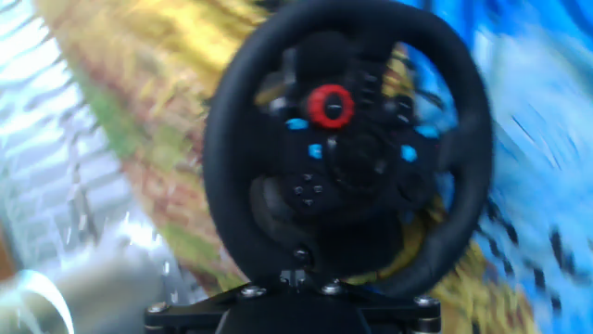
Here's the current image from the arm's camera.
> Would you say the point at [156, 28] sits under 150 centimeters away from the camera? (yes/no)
Yes
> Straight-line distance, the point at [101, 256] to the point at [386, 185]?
About 44.8 centimeters
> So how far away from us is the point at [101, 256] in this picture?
About 61.2 centimeters
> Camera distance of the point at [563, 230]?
About 47.4 centimeters
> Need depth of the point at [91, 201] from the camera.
About 71.4 centimeters
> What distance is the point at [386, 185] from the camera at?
About 38.3 centimeters
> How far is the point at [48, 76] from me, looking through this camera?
About 70.0 centimeters
